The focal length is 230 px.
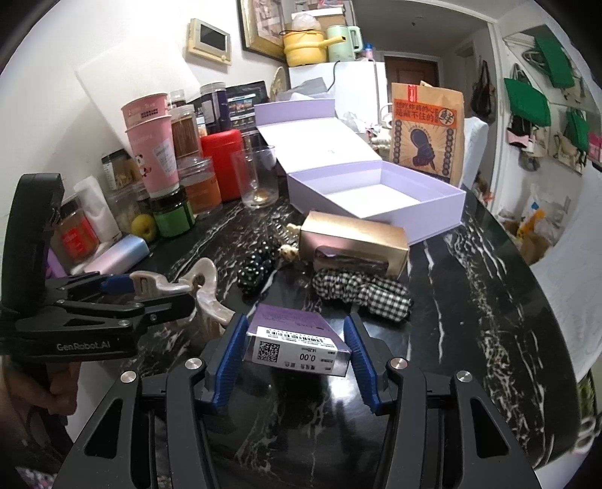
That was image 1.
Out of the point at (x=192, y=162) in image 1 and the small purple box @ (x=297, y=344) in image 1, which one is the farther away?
The point at (x=192, y=162) in image 1 is farther.
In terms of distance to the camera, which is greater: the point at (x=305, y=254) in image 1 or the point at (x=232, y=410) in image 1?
It would be the point at (x=305, y=254) in image 1.
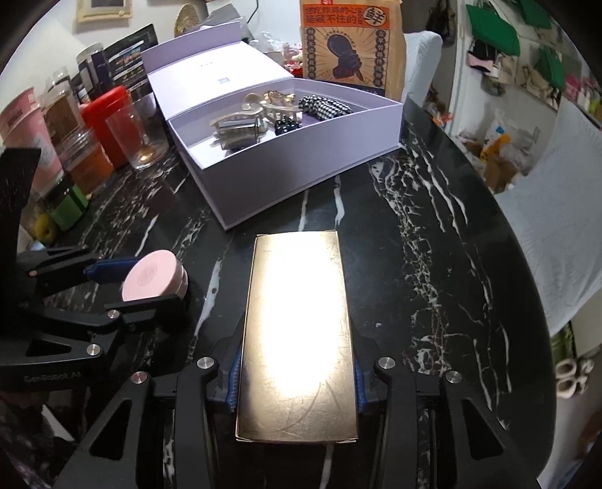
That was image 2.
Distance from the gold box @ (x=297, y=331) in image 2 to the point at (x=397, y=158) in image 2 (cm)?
Roughly 22.6 cm.
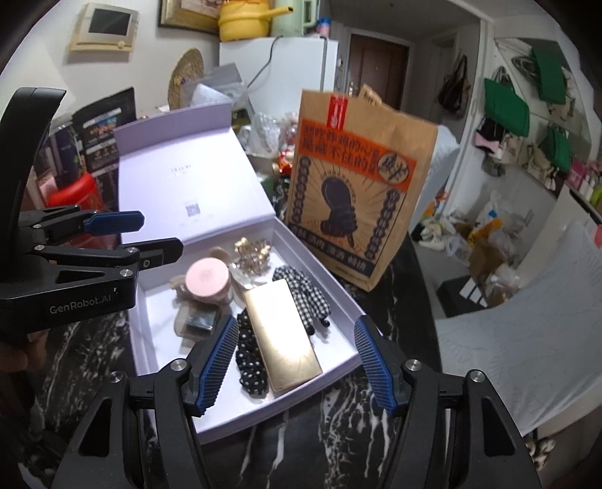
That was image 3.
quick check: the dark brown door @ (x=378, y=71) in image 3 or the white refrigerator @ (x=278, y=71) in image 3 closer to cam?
The nearer one is the white refrigerator.
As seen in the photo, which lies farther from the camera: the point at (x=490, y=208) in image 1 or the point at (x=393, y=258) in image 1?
The point at (x=490, y=208) in image 1 is farther.
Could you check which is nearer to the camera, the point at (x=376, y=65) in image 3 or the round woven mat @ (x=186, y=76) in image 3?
The round woven mat @ (x=186, y=76) in image 3 is the nearer one.
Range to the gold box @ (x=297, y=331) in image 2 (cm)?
Approximately 9.0 cm.
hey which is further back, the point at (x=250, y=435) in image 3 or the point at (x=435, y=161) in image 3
I think the point at (x=435, y=161) in image 3.
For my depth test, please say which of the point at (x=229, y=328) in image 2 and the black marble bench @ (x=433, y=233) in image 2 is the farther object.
The black marble bench @ (x=433, y=233) in image 2 is the farther one.
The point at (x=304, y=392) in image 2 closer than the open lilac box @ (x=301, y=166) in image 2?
Yes
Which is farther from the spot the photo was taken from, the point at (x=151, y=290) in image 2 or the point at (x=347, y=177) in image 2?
the point at (x=347, y=177) in image 2
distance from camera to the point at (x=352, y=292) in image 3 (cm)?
I'd estimate 31.3 cm.
